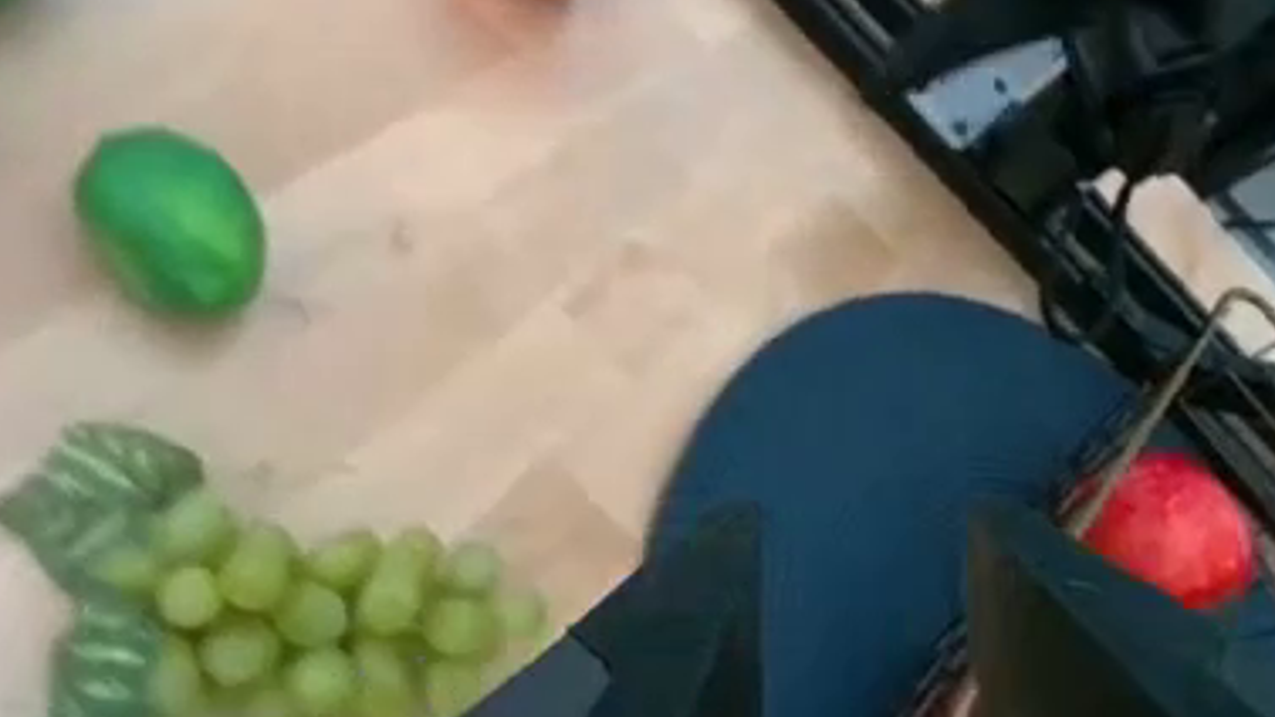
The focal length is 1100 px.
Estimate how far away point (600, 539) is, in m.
0.409
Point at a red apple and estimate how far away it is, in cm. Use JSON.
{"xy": [1168, 532], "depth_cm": 46.0}
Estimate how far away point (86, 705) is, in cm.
28.3
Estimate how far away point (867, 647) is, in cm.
44.4
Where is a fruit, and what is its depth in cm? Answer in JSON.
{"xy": [167, 211], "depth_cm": 33.7}
